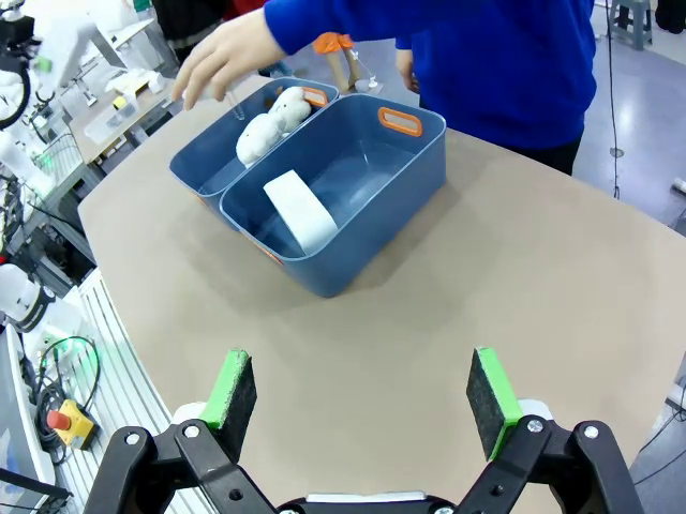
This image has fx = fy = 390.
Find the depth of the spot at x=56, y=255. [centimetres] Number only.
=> 189.1
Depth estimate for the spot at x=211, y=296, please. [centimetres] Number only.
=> 54.3
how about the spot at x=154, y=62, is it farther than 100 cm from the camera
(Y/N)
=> Y
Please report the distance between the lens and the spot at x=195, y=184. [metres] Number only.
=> 0.681
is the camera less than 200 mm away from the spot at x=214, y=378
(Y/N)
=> N
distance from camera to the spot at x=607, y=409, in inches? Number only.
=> 12.1
